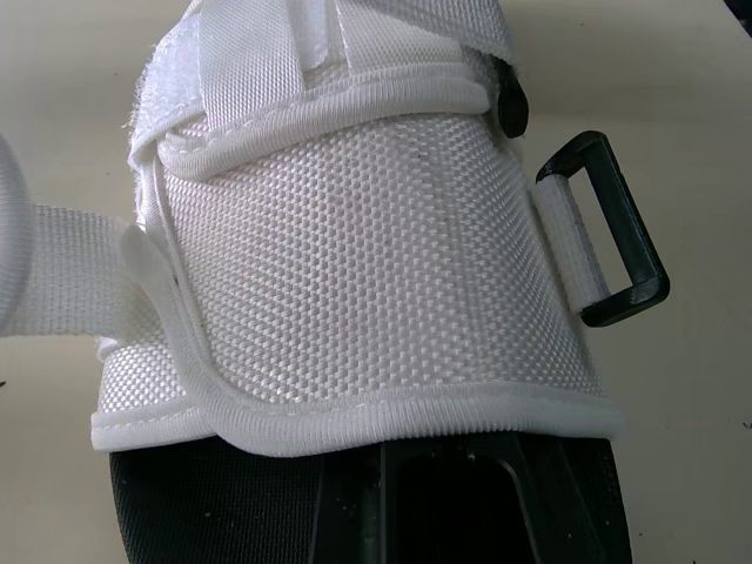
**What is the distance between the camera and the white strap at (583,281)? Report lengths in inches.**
3.7

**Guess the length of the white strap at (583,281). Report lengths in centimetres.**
2.9

